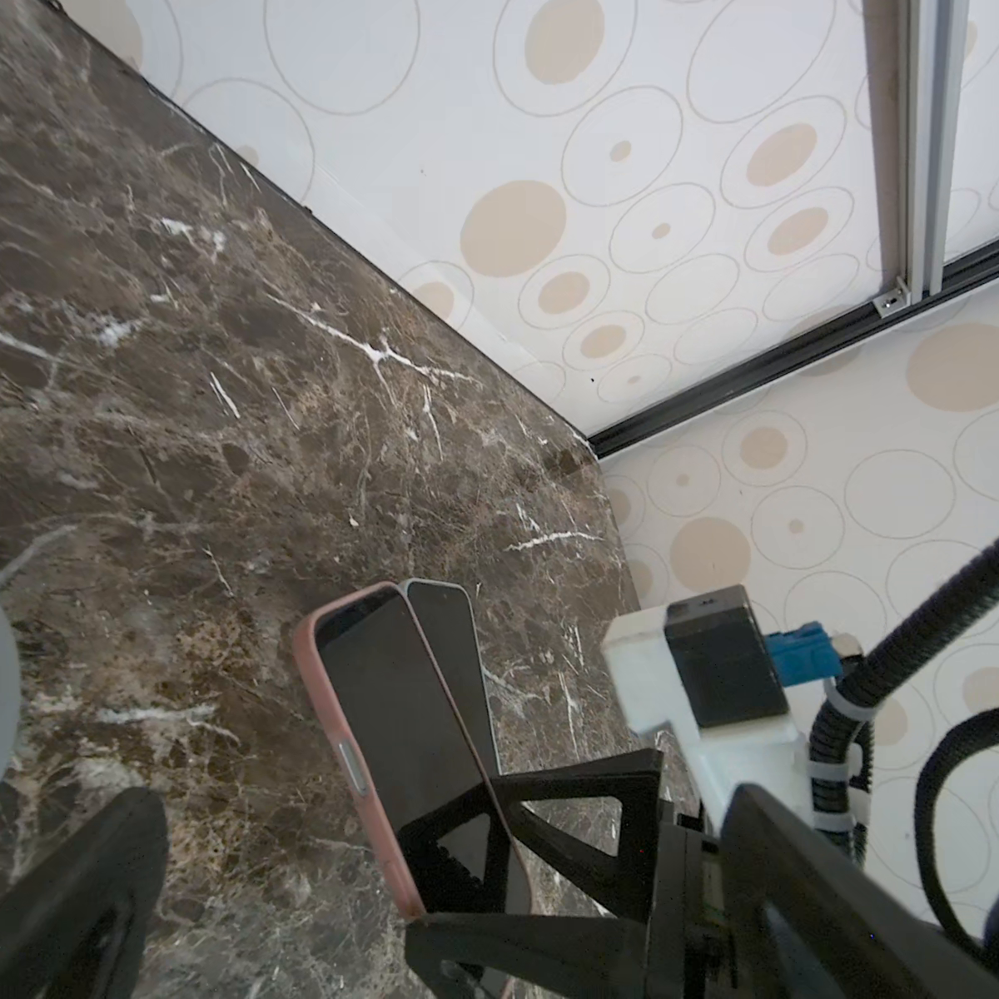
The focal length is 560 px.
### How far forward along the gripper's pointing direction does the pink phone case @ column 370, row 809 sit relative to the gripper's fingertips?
65 mm

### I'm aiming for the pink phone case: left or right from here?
Left

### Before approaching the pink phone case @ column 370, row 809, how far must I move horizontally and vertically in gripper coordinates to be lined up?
Left 23 mm; down 89 mm

